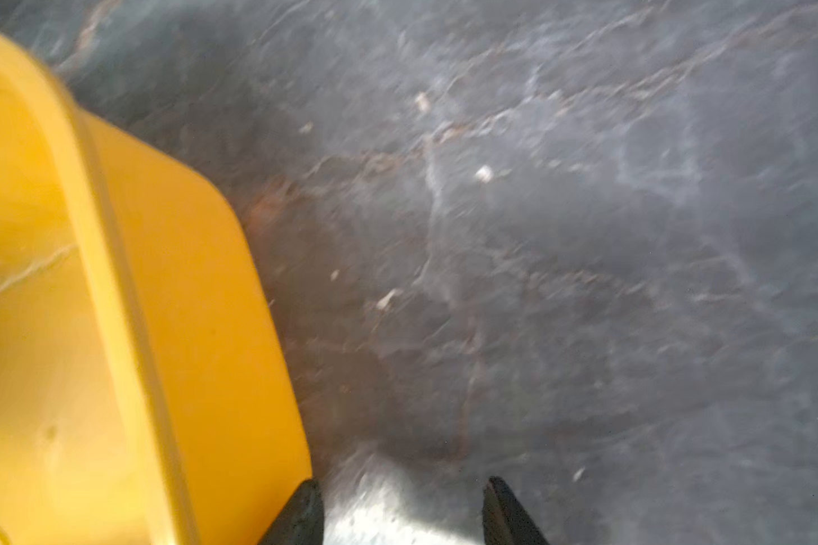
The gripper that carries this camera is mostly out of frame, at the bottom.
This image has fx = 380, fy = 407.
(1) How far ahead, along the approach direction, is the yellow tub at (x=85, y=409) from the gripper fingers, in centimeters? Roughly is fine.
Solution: 5
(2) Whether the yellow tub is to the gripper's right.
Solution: No.
